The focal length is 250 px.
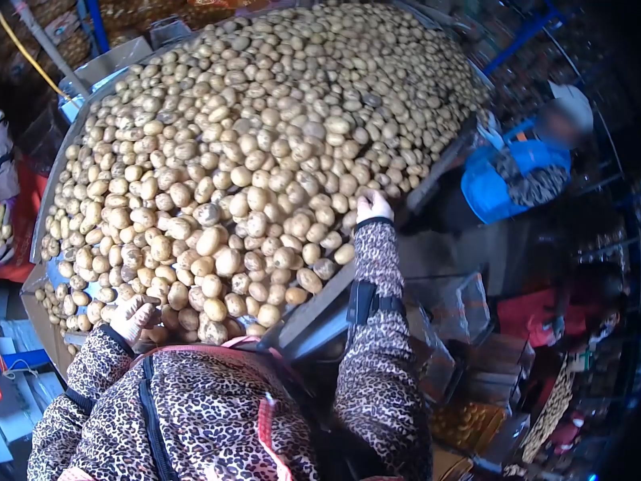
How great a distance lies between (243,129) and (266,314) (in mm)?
463

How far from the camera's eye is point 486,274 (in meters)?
1.868

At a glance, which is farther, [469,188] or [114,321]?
[469,188]

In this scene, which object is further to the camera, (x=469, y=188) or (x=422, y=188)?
(x=469, y=188)

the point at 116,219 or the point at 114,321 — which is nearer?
the point at 114,321

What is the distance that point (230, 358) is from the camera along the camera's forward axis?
0.373 metres

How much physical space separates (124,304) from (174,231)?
7.57 inches

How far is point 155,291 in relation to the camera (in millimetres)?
416

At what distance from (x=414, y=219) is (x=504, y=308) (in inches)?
38.38

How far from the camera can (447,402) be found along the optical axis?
71.2 centimetres

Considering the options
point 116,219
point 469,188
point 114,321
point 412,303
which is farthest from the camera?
point 469,188

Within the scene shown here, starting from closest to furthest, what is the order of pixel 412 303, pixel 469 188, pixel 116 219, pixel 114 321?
pixel 114 321 → pixel 116 219 → pixel 412 303 → pixel 469 188

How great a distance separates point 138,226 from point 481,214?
1.279 m

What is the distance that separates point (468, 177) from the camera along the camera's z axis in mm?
980

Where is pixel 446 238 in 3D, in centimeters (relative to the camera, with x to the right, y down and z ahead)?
(95.2, -2.0, 168.4)

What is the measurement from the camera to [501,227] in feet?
6.011

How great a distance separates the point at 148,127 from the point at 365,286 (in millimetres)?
616

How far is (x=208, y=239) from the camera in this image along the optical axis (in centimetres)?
46.5

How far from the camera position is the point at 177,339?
1.416 feet

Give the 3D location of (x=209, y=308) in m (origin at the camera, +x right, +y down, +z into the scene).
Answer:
(-0.217, 0.135, 0.440)

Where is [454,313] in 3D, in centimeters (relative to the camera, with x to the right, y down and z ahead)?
(56.0, 29.9, 88.5)

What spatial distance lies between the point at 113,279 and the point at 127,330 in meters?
0.206

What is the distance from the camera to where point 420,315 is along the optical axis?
622 millimetres
